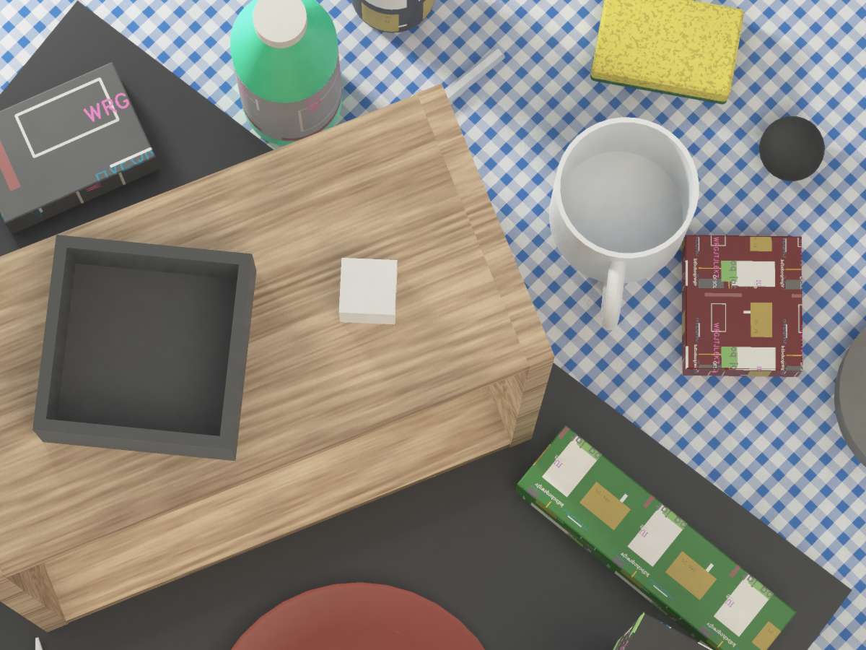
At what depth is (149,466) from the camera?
1.574 metres

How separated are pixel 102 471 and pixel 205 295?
104mm

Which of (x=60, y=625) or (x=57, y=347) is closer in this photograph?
(x=57, y=347)

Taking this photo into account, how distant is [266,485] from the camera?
1.866 metres

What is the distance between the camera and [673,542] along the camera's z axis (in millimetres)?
1836

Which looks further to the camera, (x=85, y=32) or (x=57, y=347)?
(x=85, y=32)

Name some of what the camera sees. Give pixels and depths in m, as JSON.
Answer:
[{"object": "cube", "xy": [368, 291], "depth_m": 1.562}]

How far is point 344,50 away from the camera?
1.930 m

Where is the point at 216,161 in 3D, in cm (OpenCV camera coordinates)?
(-13.3, -10.1, 191.5)

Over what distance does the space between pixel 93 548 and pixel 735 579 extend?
0.382 m

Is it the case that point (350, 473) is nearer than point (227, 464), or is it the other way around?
point (227, 464)

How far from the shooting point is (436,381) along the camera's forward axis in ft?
5.192

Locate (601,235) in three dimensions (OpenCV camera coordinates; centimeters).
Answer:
(10.3, -5.5, 190.7)

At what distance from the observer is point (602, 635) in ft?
6.124

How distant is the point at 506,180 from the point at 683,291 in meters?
0.130

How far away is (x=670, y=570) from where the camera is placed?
1.834 metres

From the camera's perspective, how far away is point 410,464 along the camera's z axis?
186.9cm

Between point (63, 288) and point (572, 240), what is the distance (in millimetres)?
397
